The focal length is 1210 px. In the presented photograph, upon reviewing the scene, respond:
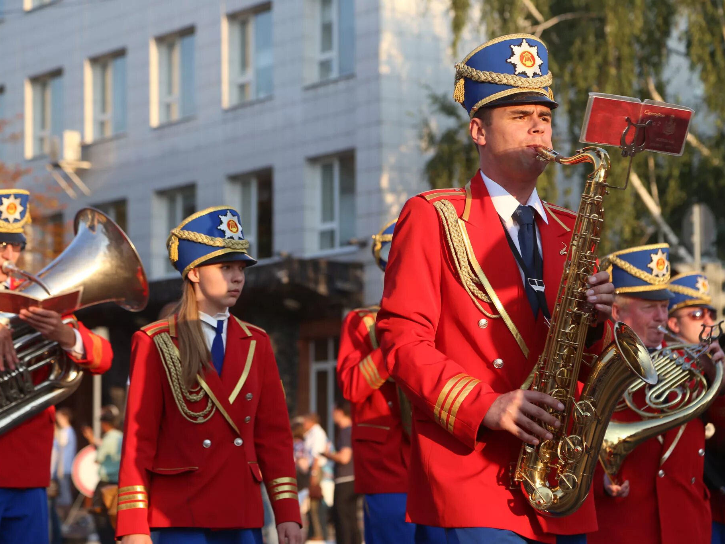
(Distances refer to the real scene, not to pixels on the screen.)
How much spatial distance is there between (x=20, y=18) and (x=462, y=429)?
32.1 m

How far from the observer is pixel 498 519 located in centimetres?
378

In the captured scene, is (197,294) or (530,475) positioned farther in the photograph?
(197,294)

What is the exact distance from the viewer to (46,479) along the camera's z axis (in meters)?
6.69

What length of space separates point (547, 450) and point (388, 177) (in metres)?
19.8

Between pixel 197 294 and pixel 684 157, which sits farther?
pixel 684 157

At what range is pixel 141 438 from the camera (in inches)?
219

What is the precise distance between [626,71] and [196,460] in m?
14.7

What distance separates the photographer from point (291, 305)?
82.0 feet

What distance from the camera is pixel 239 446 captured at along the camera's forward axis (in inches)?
225

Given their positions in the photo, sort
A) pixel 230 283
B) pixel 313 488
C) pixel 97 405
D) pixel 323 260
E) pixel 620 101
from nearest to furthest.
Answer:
1. pixel 620 101
2. pixel 230 283
3. pixel 313 488
4. pixel 323 260
5. pixel 97 405

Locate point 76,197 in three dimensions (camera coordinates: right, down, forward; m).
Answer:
(-7.46, -1.94, 31.59)

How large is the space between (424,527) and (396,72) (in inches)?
803

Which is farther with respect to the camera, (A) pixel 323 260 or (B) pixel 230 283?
(A) pixel 323 260

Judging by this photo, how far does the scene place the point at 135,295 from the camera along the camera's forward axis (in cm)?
720

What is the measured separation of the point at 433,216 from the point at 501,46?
24.5 inches

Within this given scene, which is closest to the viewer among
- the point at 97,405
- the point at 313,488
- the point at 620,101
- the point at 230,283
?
the point at 620,101

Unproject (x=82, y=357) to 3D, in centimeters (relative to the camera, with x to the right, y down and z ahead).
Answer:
(-159, 49, 689)

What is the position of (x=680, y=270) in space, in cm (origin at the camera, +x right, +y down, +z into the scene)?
(420, -2, 1592)

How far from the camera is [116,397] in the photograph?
68.6ft

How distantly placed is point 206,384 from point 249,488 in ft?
1.74

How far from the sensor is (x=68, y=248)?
7181mm

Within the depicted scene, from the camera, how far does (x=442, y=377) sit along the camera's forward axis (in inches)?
149
